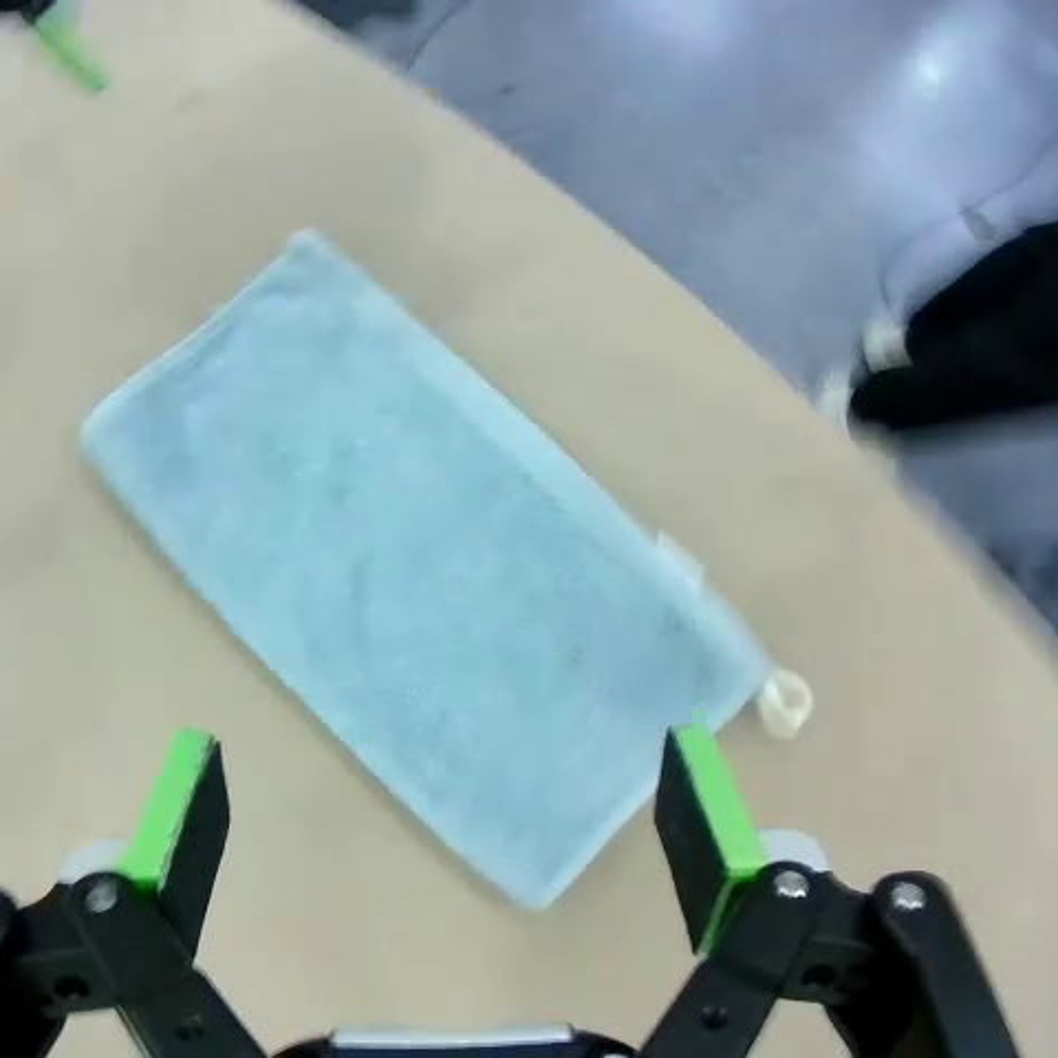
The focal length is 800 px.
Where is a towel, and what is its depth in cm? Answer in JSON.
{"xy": [411, 565], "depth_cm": 39.2}
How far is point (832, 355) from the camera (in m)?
1.32
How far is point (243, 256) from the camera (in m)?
0.43
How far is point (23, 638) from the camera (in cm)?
39.9
